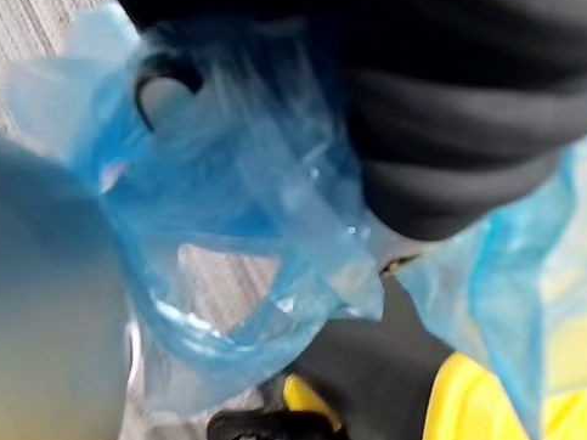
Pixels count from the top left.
What's the z-distance of the surface at (134, 107) from the camera?
around 8.1cm

Which of these is closer to the viewer: the surface at (218, 430) or the surface at (425, 232)?
the surface at (425, 232)

What's the camera's distance to the surface at (232, 39)?
around 6.7cm

So how far away from us is the surface at (60, 328) in this picture?
around 6.8cm

What's the depth to the surface at (231, 69)?
around 7.1cm

I want to know how far the surface at (231, 69) is from the surface at (163, 102).
around 2.1cm

